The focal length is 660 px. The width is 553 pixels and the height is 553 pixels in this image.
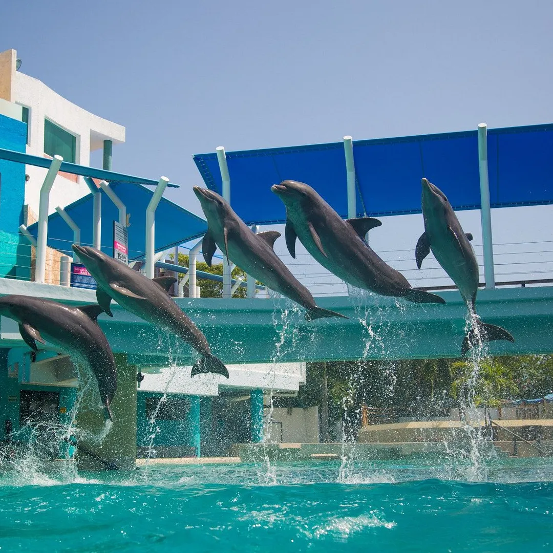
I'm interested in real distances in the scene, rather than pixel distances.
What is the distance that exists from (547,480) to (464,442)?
12.1m

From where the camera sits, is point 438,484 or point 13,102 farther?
point 13,102

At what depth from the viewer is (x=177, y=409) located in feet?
96.1

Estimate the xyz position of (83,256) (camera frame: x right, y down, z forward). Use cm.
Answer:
(-232, -24, 789)

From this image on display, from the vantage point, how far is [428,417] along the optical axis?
104ft

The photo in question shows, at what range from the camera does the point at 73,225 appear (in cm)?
1752

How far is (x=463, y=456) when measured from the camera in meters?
19.6

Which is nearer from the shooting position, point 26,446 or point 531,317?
point 531,317

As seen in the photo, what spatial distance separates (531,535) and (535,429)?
53.1ft

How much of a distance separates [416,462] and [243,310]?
24.1 ft

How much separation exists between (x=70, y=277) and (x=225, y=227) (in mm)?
5757

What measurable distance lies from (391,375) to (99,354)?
28192 mm

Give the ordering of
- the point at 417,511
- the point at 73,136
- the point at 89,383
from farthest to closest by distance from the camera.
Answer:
the point at 73,136, the point at 89,383, the point at 417,511

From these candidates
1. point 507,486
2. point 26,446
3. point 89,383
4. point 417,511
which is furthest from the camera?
point 26,446

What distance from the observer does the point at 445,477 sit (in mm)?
10383

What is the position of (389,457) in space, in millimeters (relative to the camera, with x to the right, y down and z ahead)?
(3395, 5443, 19797)

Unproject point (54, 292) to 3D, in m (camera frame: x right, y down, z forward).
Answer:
(-3.91, 0.28, 11.61)

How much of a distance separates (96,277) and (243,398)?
28.0 meters

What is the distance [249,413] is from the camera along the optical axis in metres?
35.3

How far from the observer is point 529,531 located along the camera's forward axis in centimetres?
600

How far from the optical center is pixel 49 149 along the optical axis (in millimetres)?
23156

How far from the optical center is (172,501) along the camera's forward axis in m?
7.98

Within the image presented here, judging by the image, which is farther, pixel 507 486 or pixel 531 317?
pixel 531 317
